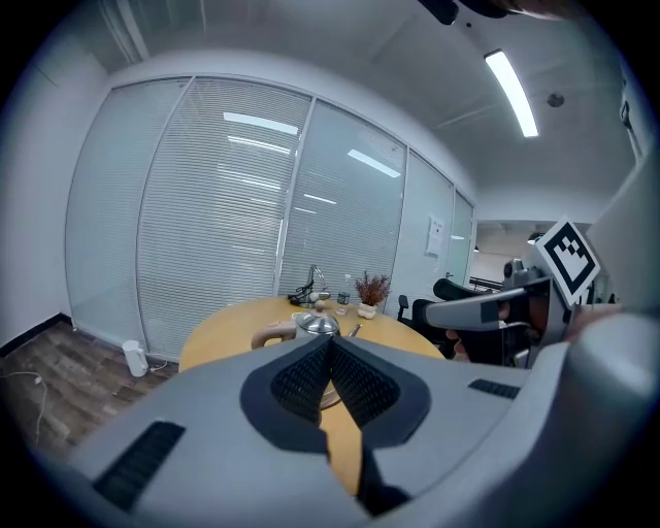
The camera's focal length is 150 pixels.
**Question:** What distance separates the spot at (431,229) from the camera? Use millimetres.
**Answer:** 1711 millimetres

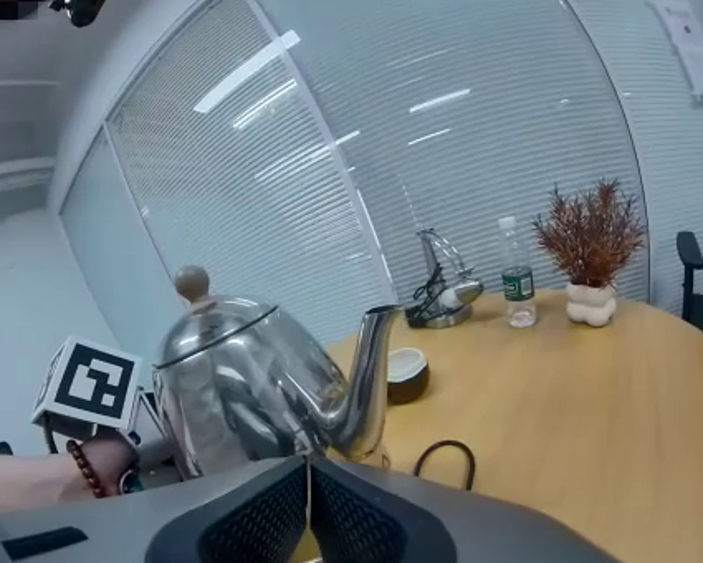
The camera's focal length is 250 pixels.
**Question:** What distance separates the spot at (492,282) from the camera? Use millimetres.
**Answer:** 864 millimetres

